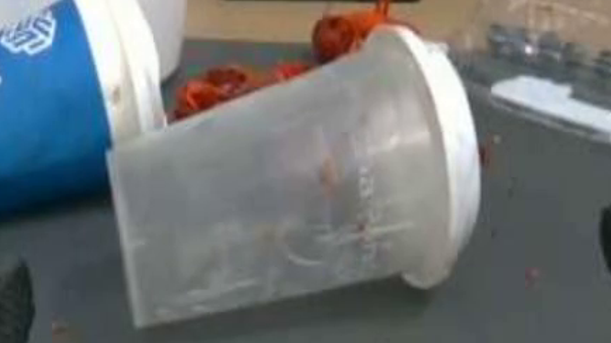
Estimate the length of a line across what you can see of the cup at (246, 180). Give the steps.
Real size: about 14.5 cm
Edges: (115, 201), (476, 145)
Size in the image = sqrt((476 - 115)^2 + (201 - 145)^2) = 365 px
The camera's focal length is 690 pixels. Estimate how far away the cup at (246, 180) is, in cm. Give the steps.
Distance from the camera = focal length * real size / size in the image = 690 * 14.5 / 365 = 27.4 cm
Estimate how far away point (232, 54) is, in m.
0.583
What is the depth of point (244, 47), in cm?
59.9
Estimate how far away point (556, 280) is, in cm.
32.7
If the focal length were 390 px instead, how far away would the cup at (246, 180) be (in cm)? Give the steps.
Distance from the camera = focal length * real size / size in the image = 390 * 14.5 / 365 = 15.5 cm
